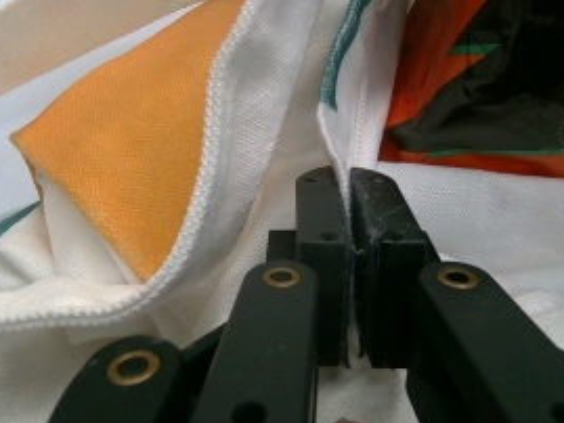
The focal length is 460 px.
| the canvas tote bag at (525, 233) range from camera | 15.4 centimetres |
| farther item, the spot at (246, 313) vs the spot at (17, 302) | The spot at (17, 302) |
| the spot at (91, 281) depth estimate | 10.0 centimetres |
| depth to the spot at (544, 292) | 16.0 centimetres |
